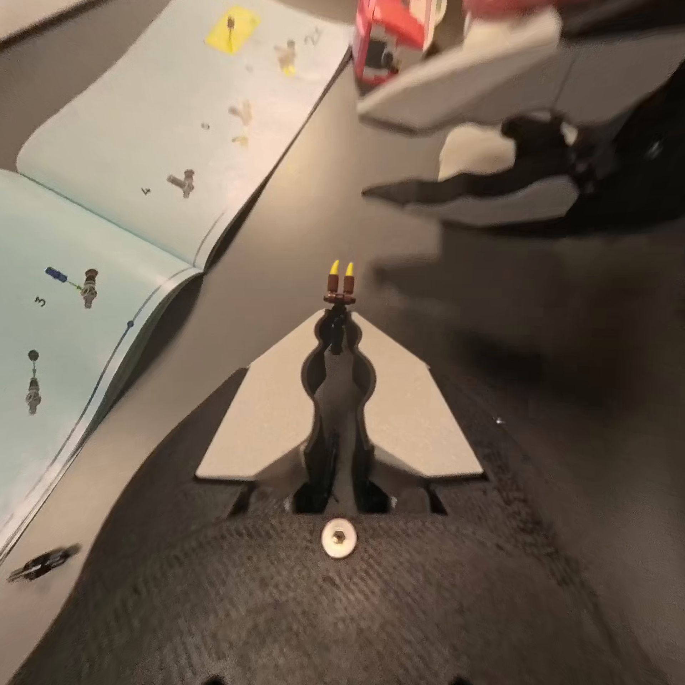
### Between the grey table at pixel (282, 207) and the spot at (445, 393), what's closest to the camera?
spot at (445, 393)

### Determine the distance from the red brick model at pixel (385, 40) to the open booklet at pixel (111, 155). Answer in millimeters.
177

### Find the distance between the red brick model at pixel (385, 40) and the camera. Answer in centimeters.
17.1

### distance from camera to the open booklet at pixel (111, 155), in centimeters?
17.1

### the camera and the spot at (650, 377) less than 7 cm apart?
No

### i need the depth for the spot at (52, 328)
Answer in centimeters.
14.3

